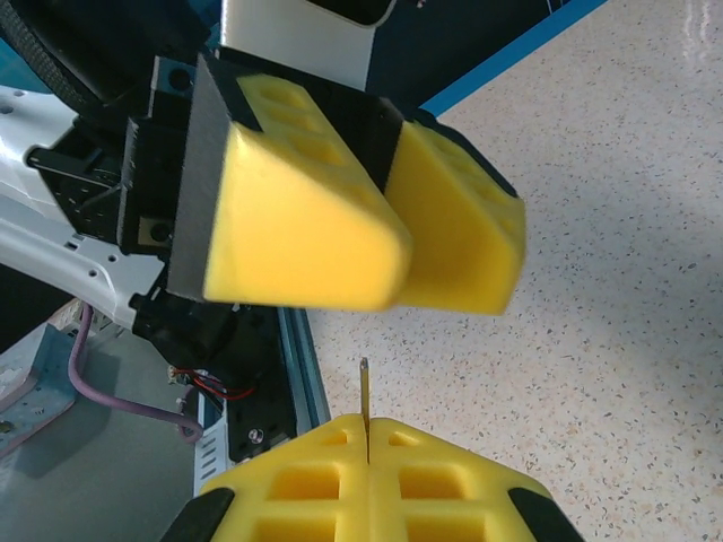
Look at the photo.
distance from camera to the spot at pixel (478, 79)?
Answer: approximately 63.1 centimeters
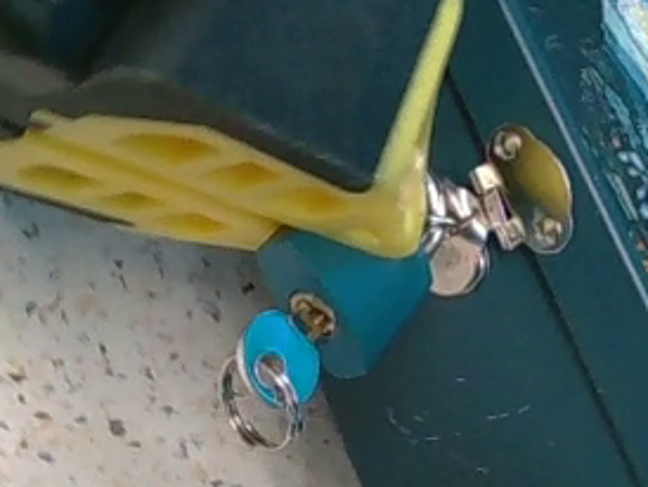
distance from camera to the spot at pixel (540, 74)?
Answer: approximately 16.0 centimeters
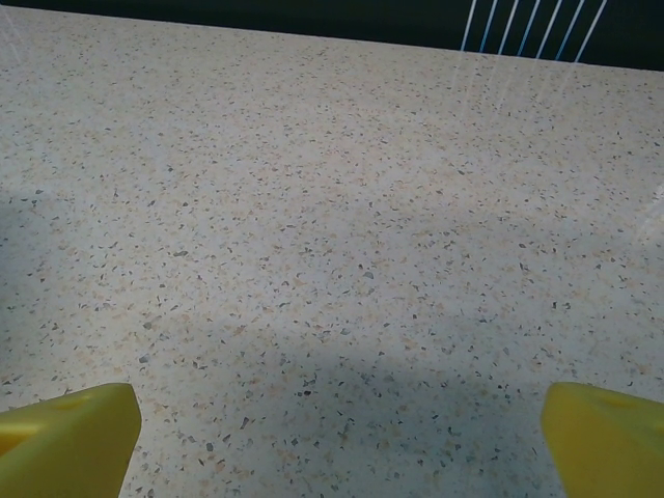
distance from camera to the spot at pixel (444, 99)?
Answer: approximately 32.8 centimeters
